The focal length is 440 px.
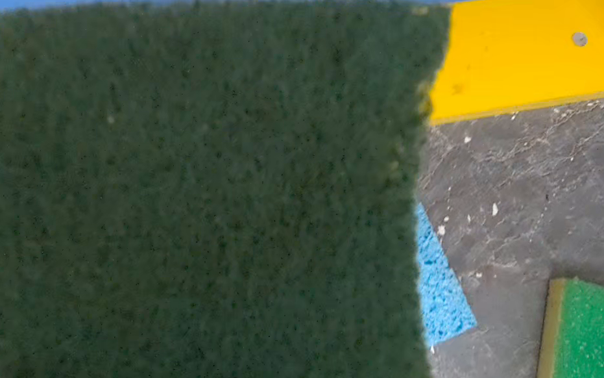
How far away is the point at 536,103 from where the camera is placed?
299 mm

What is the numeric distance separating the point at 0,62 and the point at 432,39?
6.5 cm

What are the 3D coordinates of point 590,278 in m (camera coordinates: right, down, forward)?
(0.174, 0.052, 0.284)

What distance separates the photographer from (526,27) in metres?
0.305

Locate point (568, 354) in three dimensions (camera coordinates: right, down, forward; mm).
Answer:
(144, 85, 251)

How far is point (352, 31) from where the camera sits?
0.221 ft

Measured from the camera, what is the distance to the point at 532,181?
0.967ft

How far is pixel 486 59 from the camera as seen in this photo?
0.298 metres

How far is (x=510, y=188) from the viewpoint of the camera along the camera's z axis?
292mm

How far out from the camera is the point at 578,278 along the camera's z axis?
0.282 meters

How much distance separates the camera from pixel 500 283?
27.8 cm

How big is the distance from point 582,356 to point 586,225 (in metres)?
0.079

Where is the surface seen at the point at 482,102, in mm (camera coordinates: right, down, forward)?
(113, -51, 292)

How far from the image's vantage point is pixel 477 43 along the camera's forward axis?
0.983 feet
